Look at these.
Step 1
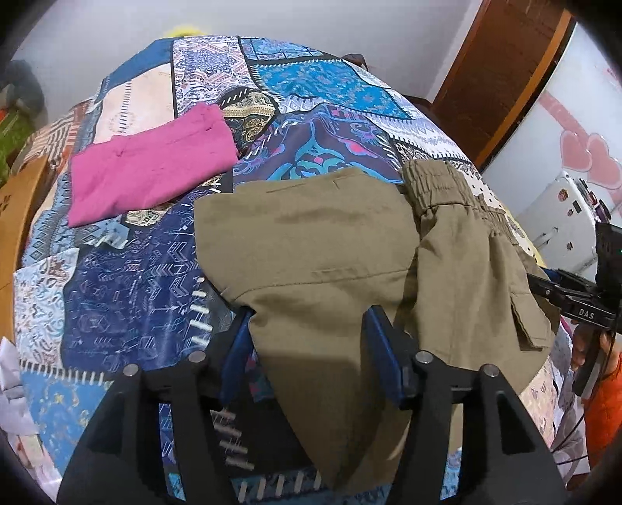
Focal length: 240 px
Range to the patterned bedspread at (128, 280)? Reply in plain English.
0.166 meters.
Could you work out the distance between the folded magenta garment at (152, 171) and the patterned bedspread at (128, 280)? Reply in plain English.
I'd say 0.161 meters.
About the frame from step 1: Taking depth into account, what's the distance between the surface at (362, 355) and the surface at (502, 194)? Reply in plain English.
~1.528 meters
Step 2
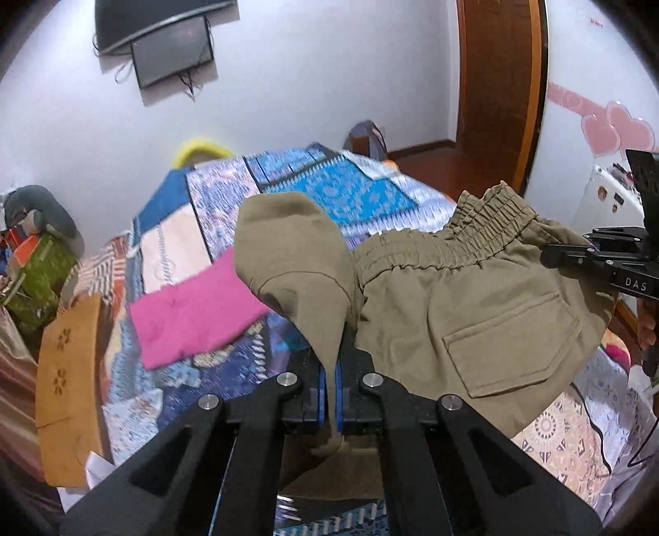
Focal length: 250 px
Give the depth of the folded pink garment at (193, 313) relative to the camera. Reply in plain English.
Depth: 0.381 meters.
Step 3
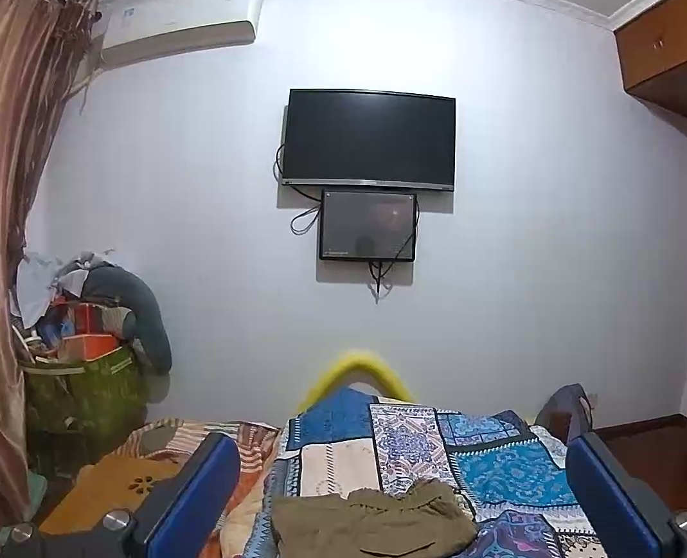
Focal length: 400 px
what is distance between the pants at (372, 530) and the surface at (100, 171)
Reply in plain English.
They're about 2.013 meters apart.
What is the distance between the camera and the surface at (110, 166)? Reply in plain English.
The depth is 1.715 meters.
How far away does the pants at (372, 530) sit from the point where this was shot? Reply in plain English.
Depth: 0.536 meters.
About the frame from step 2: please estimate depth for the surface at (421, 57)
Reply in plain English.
Close to 1.385 meters.
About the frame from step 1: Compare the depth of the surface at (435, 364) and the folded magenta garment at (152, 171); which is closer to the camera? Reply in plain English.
It looks like the surface at (435, 364) is nearer.
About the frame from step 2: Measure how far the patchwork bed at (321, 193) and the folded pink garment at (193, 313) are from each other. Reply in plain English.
0.343 meters
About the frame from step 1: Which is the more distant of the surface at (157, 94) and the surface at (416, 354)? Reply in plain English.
Looks like the surface at (157, 94).
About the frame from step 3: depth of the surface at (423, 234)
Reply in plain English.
Maybe 1.726 meters.
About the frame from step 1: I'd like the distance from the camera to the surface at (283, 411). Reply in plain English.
Approximately 0.095 meters.
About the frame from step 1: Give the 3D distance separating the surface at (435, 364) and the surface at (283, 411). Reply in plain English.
Straight line: 0.073 meters.
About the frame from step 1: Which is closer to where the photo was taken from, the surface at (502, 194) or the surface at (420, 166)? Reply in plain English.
Should be the surface at (420, 166).
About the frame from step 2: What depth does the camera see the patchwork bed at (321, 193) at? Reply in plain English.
It's 0.516 meters away.
